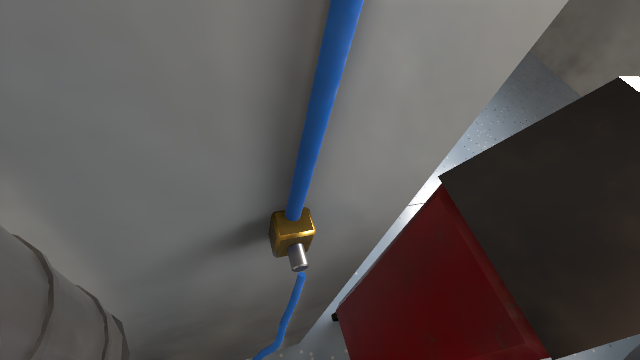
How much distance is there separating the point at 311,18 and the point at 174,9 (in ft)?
0.268

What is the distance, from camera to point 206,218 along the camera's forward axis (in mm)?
355

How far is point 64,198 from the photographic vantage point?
266 millimetres

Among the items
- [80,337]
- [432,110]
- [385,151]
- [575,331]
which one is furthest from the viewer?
[575,331]

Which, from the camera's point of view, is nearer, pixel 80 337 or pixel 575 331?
pixel 80 337

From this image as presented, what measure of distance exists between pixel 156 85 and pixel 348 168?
21.3 cm

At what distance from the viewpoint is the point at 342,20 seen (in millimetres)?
187

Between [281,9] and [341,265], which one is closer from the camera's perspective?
[281,9]

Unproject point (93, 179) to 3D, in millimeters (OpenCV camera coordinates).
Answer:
(-190, 0, 258)

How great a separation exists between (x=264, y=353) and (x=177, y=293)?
18.9 centimetres

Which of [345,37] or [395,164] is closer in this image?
[345,37]

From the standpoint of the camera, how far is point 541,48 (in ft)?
12.622

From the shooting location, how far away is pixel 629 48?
3066 millimetres

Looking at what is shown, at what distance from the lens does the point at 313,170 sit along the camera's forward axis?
0.309m

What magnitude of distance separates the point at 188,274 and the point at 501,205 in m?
0.562

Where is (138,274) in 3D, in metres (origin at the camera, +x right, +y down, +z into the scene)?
(-0.246, 0.128, 0.418)

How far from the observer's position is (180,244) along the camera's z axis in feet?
1.266

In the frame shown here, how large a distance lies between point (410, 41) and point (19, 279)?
11.90 inches

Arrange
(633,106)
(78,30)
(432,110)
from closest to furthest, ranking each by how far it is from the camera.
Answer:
1. (78,30)
2. (432,110)
3. (633,106)

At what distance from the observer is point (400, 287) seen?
86.1cm

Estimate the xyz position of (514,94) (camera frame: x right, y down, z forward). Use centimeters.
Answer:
(203.0, -89.2, 322.0)

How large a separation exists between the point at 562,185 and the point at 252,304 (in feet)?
2.146

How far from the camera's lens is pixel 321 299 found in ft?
2.761
